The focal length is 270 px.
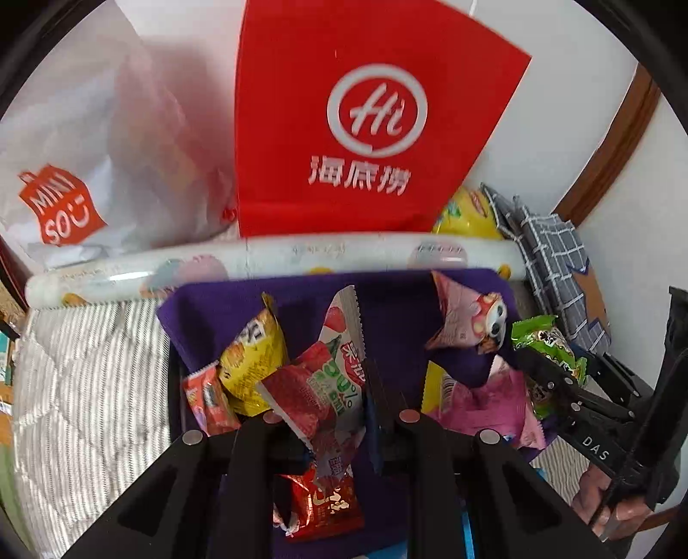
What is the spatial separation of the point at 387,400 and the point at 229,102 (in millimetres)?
311

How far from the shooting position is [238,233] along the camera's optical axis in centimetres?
27.1

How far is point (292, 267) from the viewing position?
0.690 feet

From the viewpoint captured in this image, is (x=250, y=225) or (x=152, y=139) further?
(x=250, y=225)

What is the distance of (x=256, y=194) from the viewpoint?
0.724 feet

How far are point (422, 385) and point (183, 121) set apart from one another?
1.059ft

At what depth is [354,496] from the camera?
5.29 inches

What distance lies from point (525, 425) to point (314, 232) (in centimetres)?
25.7

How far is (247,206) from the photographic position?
23.0cm

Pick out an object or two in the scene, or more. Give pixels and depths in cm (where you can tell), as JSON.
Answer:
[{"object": "white shopping bag", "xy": [86, 171]}, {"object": "yellow packet", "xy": [254, 357], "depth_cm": 14.7}]

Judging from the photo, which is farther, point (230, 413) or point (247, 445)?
point (230, 413)

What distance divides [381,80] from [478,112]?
9.4cm

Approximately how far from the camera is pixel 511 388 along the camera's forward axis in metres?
0.156

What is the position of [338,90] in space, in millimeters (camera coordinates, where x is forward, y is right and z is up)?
(151, -1, 153)

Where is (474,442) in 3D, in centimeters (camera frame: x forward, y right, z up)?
(6.5, 4.2, -4.4)

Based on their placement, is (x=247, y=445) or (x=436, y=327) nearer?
(x=247, y=445)

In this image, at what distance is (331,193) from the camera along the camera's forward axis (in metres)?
0.233

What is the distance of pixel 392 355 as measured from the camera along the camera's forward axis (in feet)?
0.721
